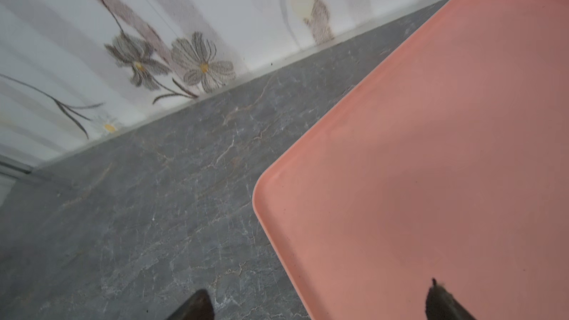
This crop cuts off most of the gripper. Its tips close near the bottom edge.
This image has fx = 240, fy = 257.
- how far forward along the gripper's pointing direction is the pink tray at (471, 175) relative to the finger tips
- Approx. 126 mm.
- Right or left: which way to slide the gripper toward the pink tray?
- Right.
